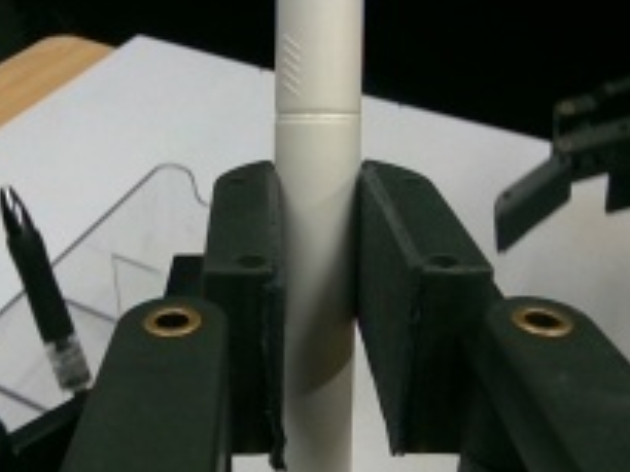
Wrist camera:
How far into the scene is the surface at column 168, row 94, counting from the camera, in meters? That's 0.535 m.
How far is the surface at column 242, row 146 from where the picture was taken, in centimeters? Around 48.9 cm.
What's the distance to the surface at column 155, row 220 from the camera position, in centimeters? 29.7 cm, roughly.
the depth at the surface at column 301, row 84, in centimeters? Its depth is about 9.0 cm.
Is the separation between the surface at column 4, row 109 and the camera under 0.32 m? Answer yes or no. no
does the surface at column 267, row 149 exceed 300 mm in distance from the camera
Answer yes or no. yes
